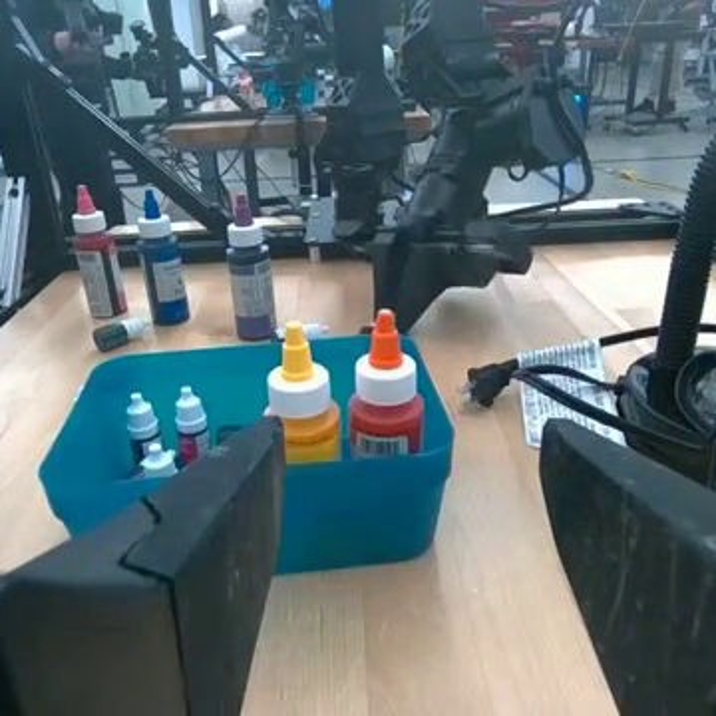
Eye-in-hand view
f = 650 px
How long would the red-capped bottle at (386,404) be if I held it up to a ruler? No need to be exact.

6 centimetres.

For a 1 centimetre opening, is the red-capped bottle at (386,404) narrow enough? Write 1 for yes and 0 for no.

0

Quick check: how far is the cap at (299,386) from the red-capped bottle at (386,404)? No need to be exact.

4 centimetres.

